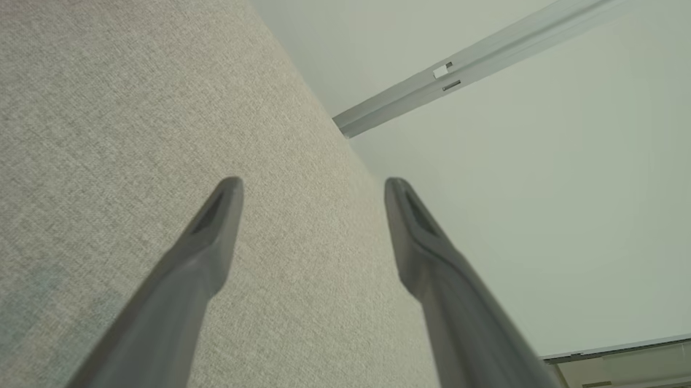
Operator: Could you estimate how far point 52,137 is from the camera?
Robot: 13.4 cm
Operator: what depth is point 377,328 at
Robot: 32.1 cm
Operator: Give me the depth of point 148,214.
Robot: 16.3 cm
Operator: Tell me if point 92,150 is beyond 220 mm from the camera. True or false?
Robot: false
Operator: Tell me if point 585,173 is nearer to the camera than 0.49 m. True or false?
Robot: false
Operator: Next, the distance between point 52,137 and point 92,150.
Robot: 1.7 cm
